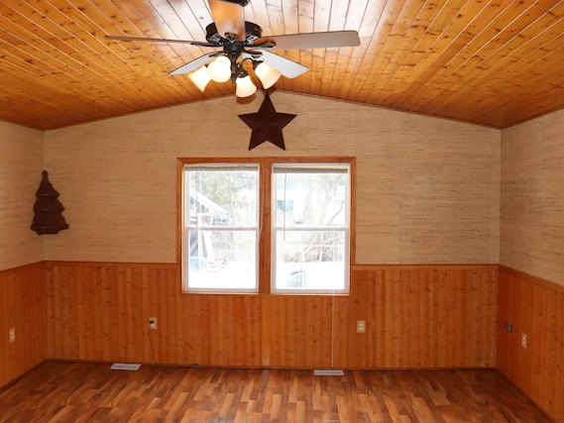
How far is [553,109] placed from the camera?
3745 mm

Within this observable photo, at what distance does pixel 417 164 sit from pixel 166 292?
303 cm

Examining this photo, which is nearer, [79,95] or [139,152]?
[79,95]

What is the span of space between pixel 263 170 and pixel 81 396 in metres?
2.79

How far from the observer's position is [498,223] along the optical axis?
481cm

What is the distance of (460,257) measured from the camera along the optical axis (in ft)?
15.8

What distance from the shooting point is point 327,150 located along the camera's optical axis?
4.81 m

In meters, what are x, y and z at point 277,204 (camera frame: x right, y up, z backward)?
(-0.05, 0.08, -4.88)

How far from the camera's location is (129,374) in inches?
183

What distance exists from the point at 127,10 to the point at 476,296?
4246 millimetres

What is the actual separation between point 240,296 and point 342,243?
4.09 ft

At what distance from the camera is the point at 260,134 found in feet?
15.7

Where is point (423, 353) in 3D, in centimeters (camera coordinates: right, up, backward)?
(151, -151, -482)

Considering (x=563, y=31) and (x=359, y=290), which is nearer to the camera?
(x=563, y=31)

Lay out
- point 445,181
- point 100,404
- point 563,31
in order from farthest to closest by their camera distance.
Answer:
point 445,181
point 100,404
point 563,31

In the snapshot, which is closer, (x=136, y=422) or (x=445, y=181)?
(x=136, y=422)

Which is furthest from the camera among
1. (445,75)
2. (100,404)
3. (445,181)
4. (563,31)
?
(445,181)

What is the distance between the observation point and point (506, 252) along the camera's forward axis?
468 cm

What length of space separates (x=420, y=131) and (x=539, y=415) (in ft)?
9.34

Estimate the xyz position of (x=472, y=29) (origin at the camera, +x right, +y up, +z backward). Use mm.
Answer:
(1021, 979, -2426)

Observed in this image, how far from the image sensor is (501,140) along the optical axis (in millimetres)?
4777

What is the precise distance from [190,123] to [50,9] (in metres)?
2.62

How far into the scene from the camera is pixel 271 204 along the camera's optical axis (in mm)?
4835
